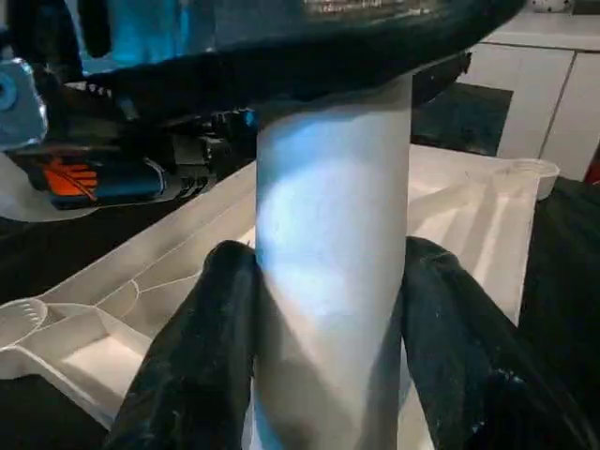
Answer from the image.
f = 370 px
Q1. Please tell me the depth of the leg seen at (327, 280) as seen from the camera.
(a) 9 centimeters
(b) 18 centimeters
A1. (a) 9 centimeters

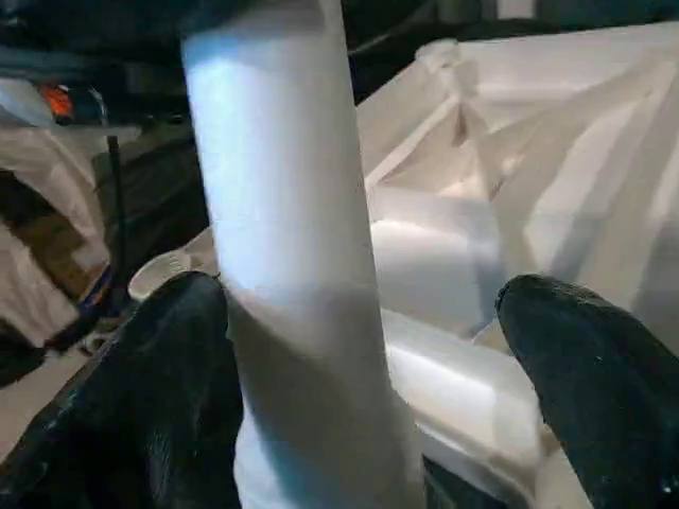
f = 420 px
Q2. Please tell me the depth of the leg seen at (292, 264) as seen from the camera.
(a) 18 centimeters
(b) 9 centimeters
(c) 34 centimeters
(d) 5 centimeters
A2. (b) 9 centimeters

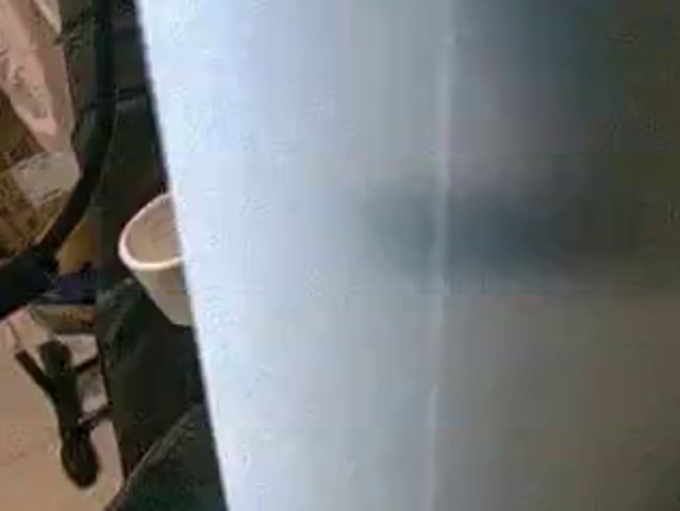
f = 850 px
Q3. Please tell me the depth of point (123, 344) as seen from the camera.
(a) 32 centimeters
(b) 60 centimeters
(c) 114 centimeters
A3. (a) 32 centimeters

